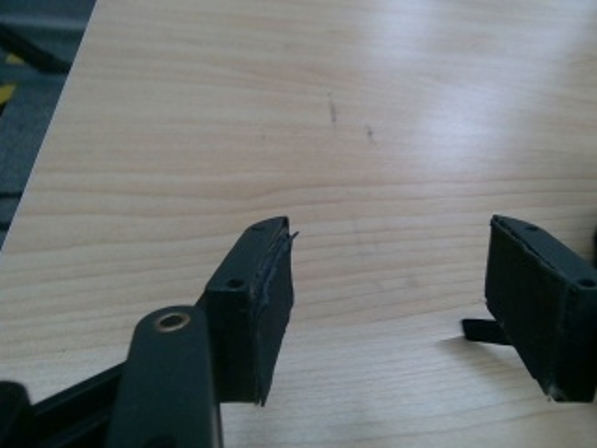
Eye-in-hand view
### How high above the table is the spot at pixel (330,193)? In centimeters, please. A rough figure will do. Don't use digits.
zero centimetres

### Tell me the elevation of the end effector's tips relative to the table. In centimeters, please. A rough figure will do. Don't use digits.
seven centimetres

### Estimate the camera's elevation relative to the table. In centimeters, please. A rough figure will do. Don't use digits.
fifteen centimetres

